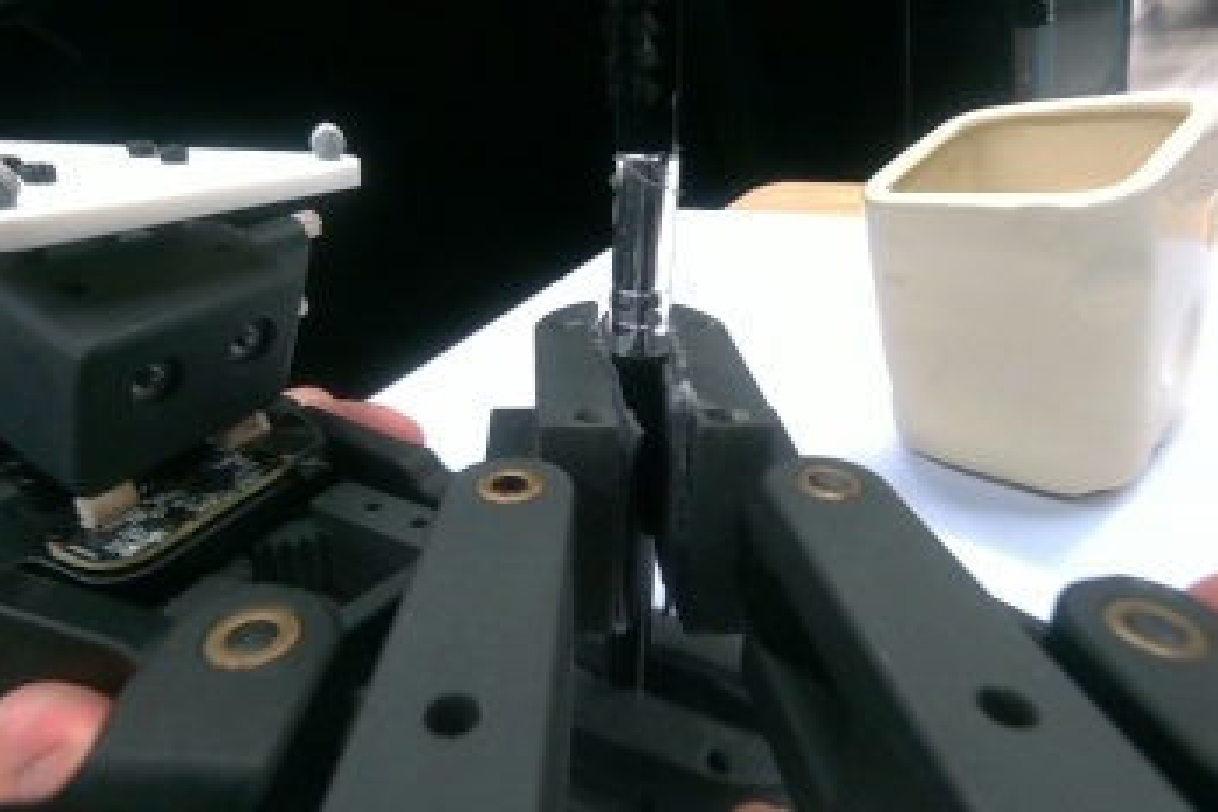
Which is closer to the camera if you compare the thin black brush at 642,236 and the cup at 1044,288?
thin black brush

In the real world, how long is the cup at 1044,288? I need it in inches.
5.1

